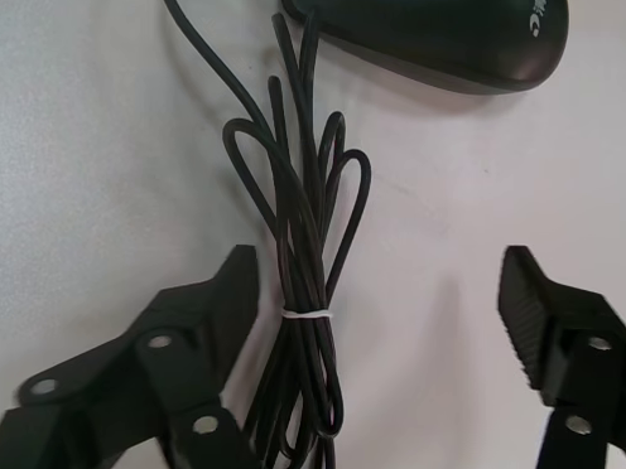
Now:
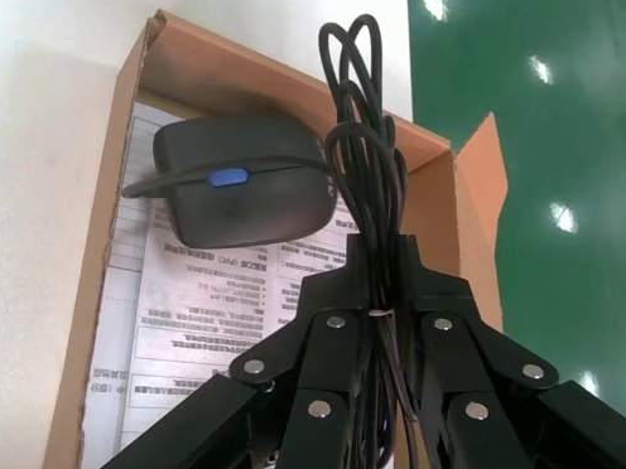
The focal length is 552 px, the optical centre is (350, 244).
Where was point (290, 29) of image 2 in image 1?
out of view
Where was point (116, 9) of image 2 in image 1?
out of view
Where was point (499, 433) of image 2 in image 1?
on the gripper
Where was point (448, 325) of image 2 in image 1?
on the gripper
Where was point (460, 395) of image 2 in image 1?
on the gripper
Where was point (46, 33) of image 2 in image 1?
out of view
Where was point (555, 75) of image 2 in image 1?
out of view
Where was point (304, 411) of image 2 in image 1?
on the gripper
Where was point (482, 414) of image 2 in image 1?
on the gripper
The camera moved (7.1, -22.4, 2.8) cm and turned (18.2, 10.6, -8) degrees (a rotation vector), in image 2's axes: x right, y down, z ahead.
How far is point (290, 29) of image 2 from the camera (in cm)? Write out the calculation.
Match in image 1: out of view, so can't triangulate
Depth by eye ≈ 32.0 cm
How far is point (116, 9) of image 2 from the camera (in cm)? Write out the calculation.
Match in image 1: out of view, so can't triangulate
Depth by eye ≈ 26.1 cm
